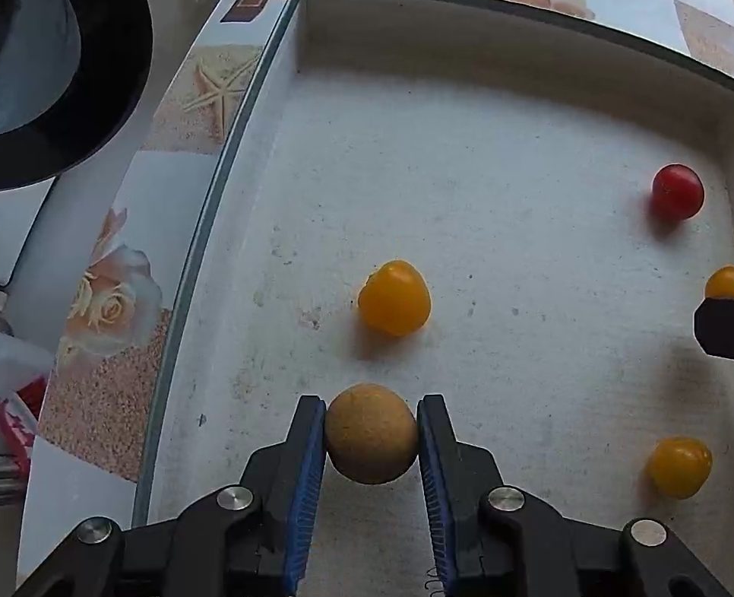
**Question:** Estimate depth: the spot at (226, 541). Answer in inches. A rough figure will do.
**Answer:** 3 in

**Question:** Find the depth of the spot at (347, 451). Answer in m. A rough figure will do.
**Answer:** 0.11 m

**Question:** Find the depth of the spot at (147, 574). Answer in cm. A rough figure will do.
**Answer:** 6 cm

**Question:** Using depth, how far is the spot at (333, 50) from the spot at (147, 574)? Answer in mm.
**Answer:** 203 mm

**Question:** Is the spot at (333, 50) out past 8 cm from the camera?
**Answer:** Yes

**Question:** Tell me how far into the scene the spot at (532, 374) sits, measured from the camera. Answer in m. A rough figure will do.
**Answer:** 0.15 m

